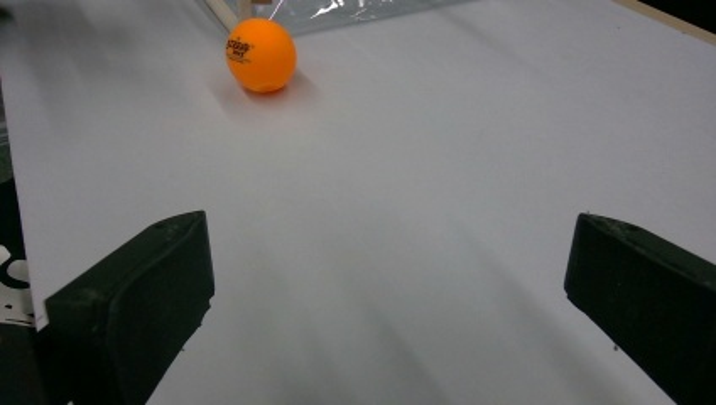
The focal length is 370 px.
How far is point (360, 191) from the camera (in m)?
0.182
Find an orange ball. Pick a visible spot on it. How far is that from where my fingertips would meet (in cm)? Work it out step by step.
Where the fingertips would meet: pixel (386, 230), depth: about 11.2 cm
Orange ball: pixel (259, 43), depth: about 19.5 cm
Ahead = object depth - fingertip depth = 19.5 - 11.2 = 8.3 cm
Right of the fingertips: about -6.1 cm
Down from the fingertips: about -9.4 cm
Straight-line distance = sqrt(ahead^2 + right^2 + down^2) = sqrt(8.3^2 + (-6.1)^2 + (-9.4)^2) = 13.9 cm
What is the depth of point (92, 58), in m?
0.234
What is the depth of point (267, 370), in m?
0.127
